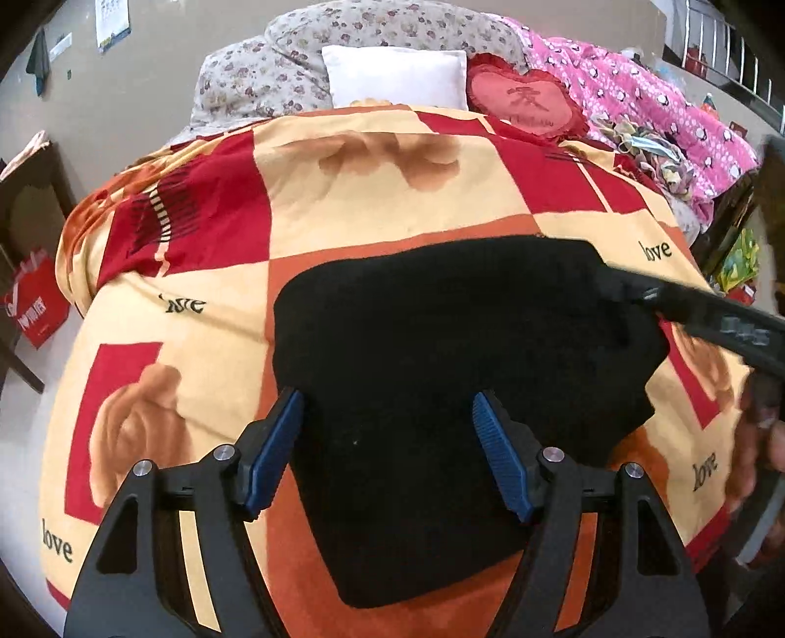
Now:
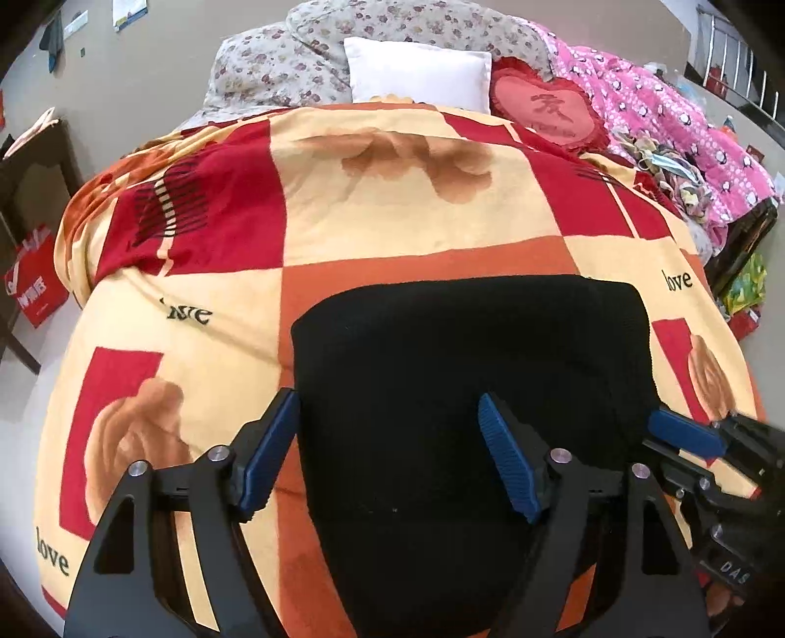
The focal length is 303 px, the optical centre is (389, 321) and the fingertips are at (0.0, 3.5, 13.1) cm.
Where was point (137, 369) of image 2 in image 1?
[139, 359]
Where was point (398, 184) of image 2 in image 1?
[371, 179]
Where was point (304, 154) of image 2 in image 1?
[284, 158]
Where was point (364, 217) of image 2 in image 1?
[341, 211]
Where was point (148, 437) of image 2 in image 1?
[149, 416]
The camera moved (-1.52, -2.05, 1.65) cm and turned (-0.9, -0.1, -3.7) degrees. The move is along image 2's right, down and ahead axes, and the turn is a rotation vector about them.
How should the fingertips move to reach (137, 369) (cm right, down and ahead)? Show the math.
Same point in image 1: (139, 359)
Lens distortion: too large to triangulate
Depth by eye ≈ 15.7 cm
Right of the camera ≈ -17.7 cm
Down from the camera ≈ 3.4 cm
From the fingertips = (right, down, depth) - fingertips = (-17.7, 3.4, 15.7) - (0.0, 3.5, 13.1) = (-17.7, -0.1, 2.6) cm
If I closed now, would that point be between the fingertips? no
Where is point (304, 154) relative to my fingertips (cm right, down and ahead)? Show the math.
Same point in image 1: (284, 158)
Lens distortion: too large to triangulate
Depth by eye ≈ 23.5 cm
Right of the camera ≈ -7.6 cm
Down from the camera ≈ -15.0 cm
From the fingertips = (right, down, depth) - fingertips = (-7.6, -15.0, 23.5) - (0.0, 3.5, 13.1) = (-7.6, -18.5, 10.4) cm
If I closed now, would that point be between the fingertips? no
